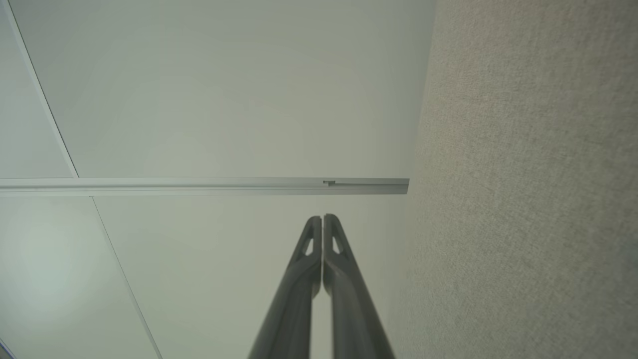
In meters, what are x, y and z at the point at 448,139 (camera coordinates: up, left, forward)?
(0.065, -0.140, 0.264)

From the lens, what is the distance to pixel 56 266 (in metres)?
0.884

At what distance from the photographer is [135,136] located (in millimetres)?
678

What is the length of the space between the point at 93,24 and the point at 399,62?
753mm

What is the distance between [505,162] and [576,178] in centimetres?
5.5

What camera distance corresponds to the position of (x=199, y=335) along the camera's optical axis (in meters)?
1.023

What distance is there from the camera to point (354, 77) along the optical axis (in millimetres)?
614

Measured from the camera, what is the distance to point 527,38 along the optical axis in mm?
157

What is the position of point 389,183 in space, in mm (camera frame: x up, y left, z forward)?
(49, -213, 740)

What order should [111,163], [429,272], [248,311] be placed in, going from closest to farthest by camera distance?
[429,272], [111,163], [248,311]

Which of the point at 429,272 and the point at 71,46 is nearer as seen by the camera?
the point at 429,272

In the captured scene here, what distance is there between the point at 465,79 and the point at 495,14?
5.4 cm

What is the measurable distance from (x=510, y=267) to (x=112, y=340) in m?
1.503

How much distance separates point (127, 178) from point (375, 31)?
0.805 meters

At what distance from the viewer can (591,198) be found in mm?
116

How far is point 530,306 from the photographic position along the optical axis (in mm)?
151

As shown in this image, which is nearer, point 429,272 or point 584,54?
point 584,54

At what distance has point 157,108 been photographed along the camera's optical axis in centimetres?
64.8

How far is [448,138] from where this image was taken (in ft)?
0.859

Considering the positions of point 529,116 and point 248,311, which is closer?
point 529,116

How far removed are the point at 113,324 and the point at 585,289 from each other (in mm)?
1437

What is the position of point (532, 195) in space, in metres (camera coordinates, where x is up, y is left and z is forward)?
(0.003, -0.136, 0.152)

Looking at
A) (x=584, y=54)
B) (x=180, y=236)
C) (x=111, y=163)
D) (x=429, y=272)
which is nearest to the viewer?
(x=584, y=54)
